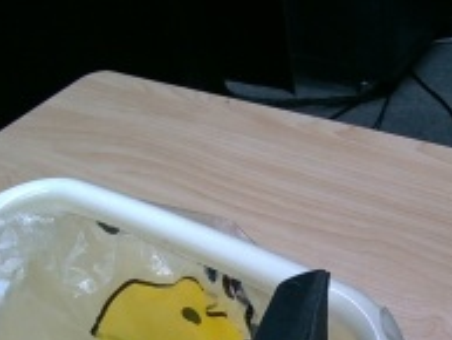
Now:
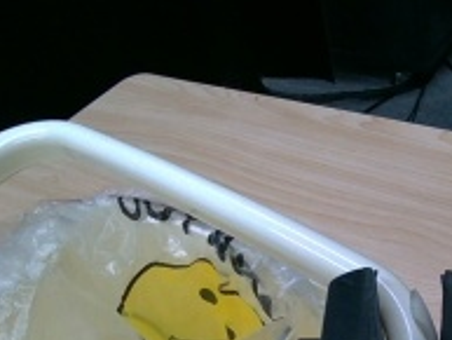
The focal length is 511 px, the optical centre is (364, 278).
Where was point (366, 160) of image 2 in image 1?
[343, 170]
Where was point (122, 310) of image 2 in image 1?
[97, 331]
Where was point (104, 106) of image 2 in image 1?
[63, 103]
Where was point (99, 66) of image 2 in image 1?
[53, 61]
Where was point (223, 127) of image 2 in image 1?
[192, 131]
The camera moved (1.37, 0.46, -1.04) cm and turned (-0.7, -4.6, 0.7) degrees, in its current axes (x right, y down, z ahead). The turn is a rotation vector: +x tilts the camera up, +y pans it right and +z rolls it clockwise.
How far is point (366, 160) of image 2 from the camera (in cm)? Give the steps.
Same point in image 1: (343, 170)
Lens distortion: small
Corrected for the turn = (343, 170) rotated by (0.7, 4.6, -0.7) degrees = (383, 163)
Parallax in x = 383 - 366 = 17 px
Pixels from centre = 383 - 364 = 19 px
Depth = (focal length * move right - pixels from centre * move ahead) / parallax = (511 * 1.37 - 19 * (-1.04)) / 17 = (700.07 - (-19.76)) / 17 = 719.83 / 17 = 42.3 cm
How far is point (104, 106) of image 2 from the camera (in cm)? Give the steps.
Same point in image 1: (63, 103)
Lens distortion: small
Corrected for the turn = (63, 103) rotated by (0.7, 4.6, -0.7) degrees = (113, 107)
Parallax in x = 113 - 104 = 9 px, too small to triangulate
Depth by eye ≈ 55.8 cm
